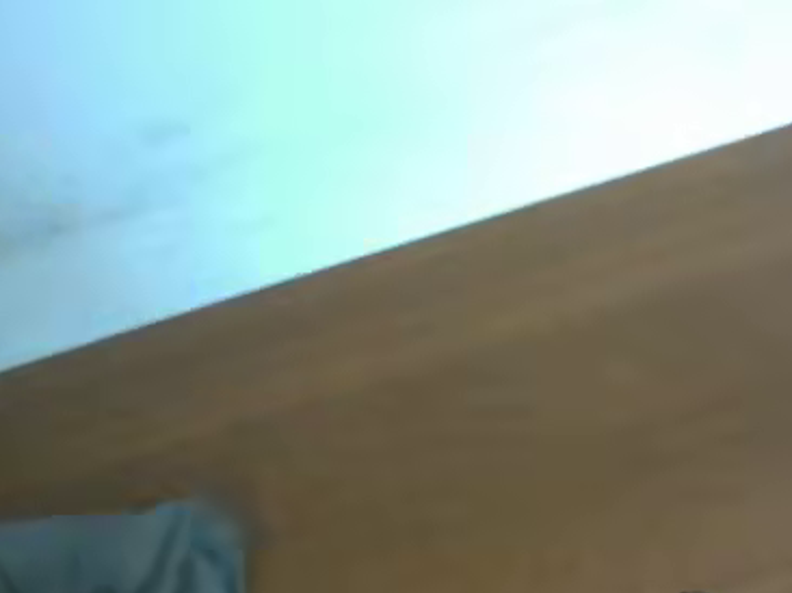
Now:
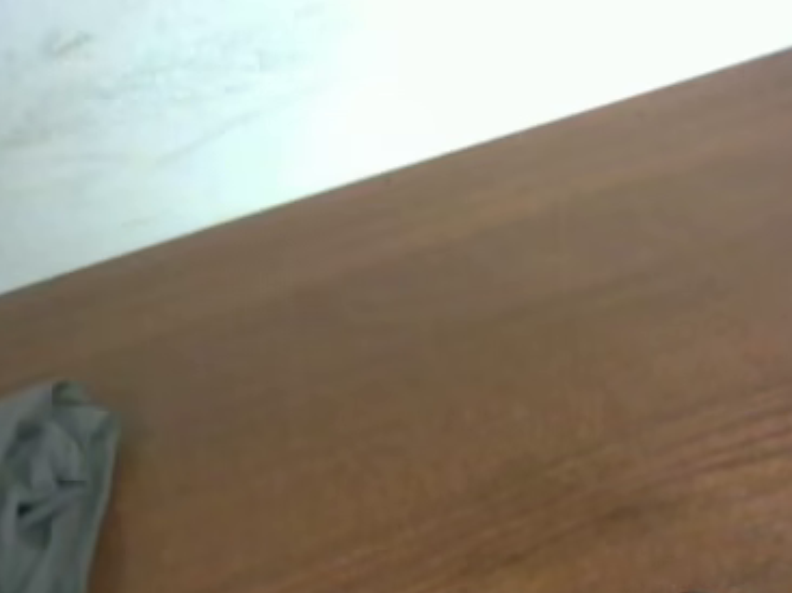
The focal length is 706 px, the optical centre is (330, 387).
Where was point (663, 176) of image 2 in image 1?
[741, 271]
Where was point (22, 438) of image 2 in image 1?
[179, 576]
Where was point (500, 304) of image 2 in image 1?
[581, 423]
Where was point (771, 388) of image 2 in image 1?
out of view
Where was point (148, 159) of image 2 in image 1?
[240, 222]
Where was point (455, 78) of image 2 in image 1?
[542, 139]
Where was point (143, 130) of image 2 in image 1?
[237, 199]
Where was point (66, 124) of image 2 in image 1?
[164, 197]
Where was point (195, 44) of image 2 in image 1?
[291, 122]
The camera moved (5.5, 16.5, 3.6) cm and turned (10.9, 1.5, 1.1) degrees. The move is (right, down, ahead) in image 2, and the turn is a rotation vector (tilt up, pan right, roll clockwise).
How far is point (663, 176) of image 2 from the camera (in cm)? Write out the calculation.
Match in image 1: (741, 271)
Lens distortion: small
With the camera's turn undone = (741, 271) rotated by (-10.9, -1.5, -1.1) degrees = (710, 400)
Shift in y = 400 - 176 = 224 px
Pixels from centre = 400 - 387 = 13 px
Depth = (focal length * move down - pixels from centre * move ahead) / shift = (706 * 16.5 - 13 * 3.6) / 224 = (11649 - 46.8) / 224 = 11602.2 / 224 = 51.8 cm
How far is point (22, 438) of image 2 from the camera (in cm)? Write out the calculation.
Match in image 1: (179, 576)
Lens distortion: small
With the camera's turn undone = (179, 576) rotated by (-10.9, -1.5, -1.1) degrees = (153, 735)
Shift in y = 735 - 438 = 297 px
Pixels from centre = 735 - 387 = 348 px
Depth = (focal length * move down - pixels from centre * move ahead) / shift = (706 * 16.5 - 348 * 3.6) / 297 = (11649 - 1252.8) / 297 = 10396.2 / 297 = 35.0 cm
